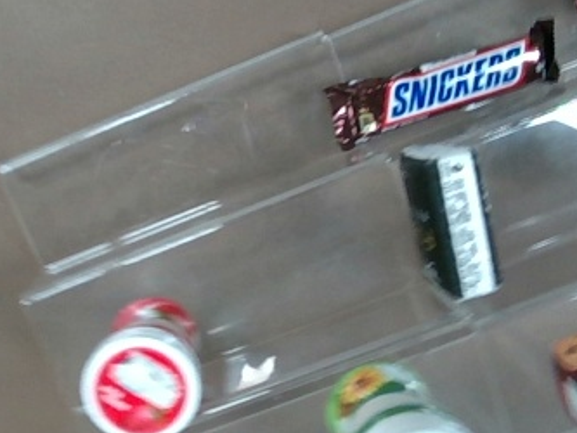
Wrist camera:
(1) At what distance from the camera does the surface at (321, 186) appear?
Solution: Approx. 0.473 meters.
(2) At what distance from the camera does the surface at (245, 35) appear?
Solution: Approx. 0.458 meters.
(3) At what distance from the camera does the surface at (246, 291) appear?
Solution: Approx. 0.478 meters.
(4) At what distance from the camera does the surface at (257, 25) appear?
Solution: Approx. 0.458 meters.
(5) At what distance from the camera does the surface at (179, 331) appear?
Solution: Approx. 0.341 meters.
(6) At what distance from the camera does the surface at (368, 333) appear?
Solution: Approx. 0.473 meters.
(7) Estimate depth: the surface at (40, 141).
Solution: Approx. 0.451 meters.
